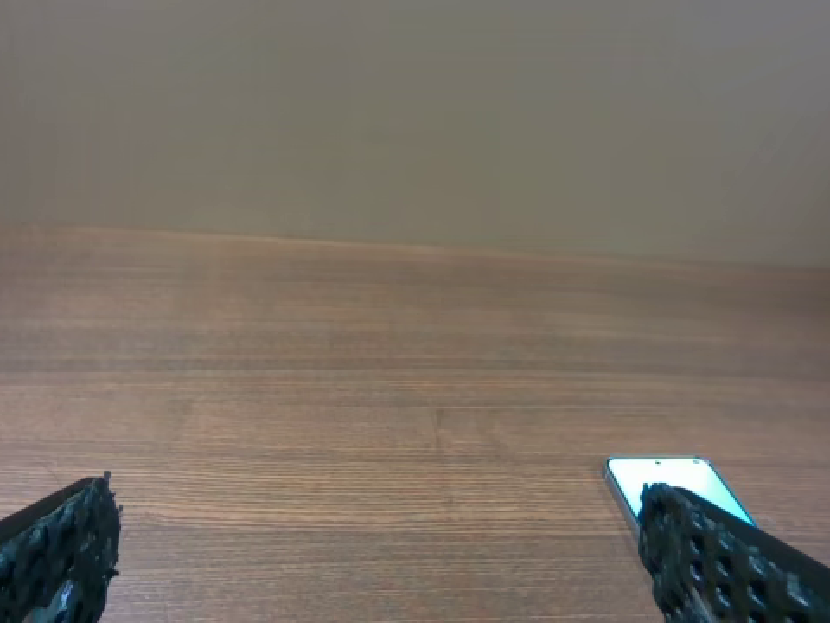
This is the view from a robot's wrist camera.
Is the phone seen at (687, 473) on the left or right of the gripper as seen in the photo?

right

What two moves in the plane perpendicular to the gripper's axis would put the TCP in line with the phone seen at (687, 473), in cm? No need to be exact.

right by 19 centimetres / down by 17 centimetres

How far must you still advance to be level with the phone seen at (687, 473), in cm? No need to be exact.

20 centimetres

